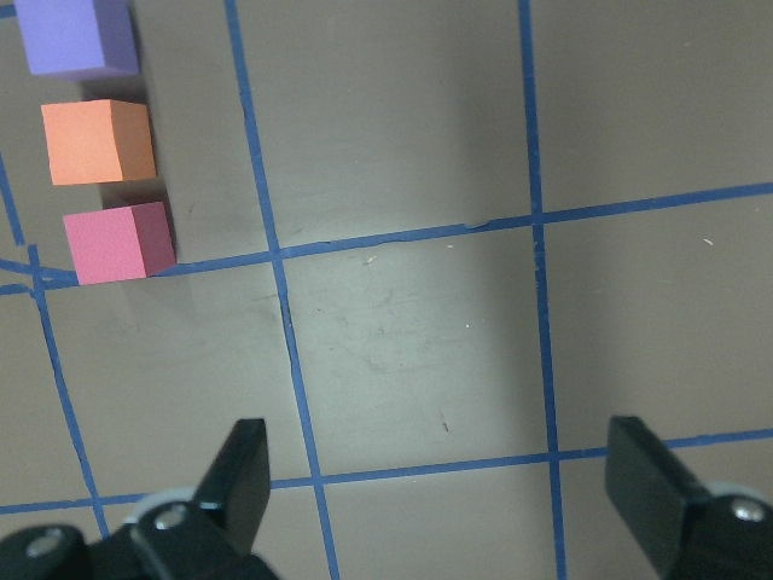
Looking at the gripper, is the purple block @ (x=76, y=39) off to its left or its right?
left
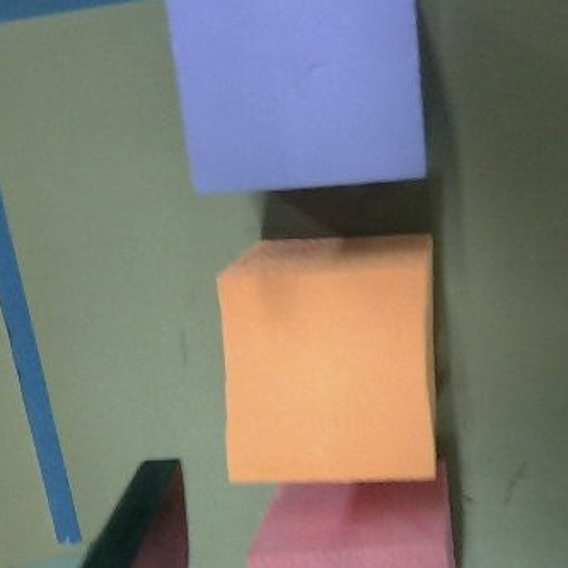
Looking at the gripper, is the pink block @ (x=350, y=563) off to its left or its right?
left
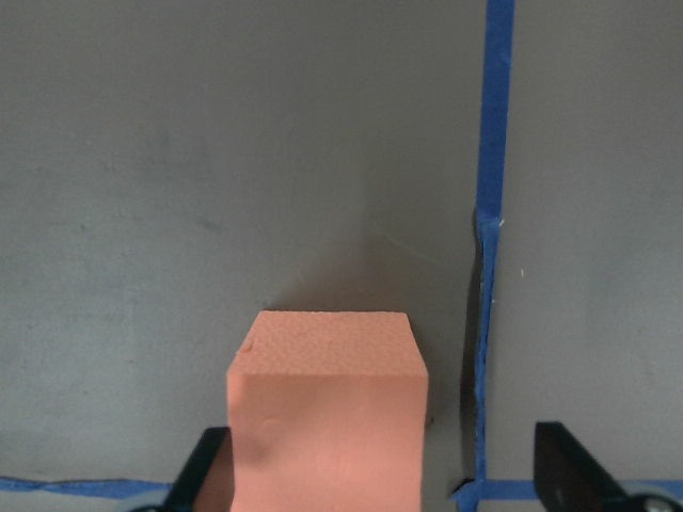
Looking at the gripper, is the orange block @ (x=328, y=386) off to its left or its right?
left
